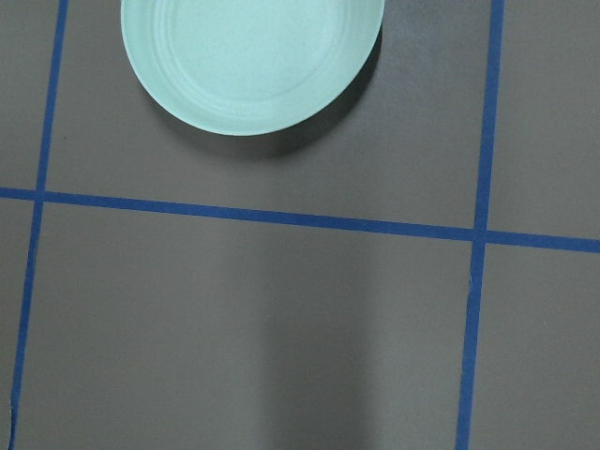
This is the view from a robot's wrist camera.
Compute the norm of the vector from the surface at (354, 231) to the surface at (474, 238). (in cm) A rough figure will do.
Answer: 10 centimetres.
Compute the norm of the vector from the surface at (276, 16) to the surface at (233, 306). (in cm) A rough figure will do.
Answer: 26 centimetres.
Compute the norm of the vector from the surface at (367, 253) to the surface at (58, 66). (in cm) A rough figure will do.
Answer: 35 centimetres.
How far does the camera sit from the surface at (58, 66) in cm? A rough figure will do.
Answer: 43 centimetres.
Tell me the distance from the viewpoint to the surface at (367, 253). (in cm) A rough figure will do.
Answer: 37 centimetres.
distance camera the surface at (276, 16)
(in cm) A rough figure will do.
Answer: 39 centimetres.
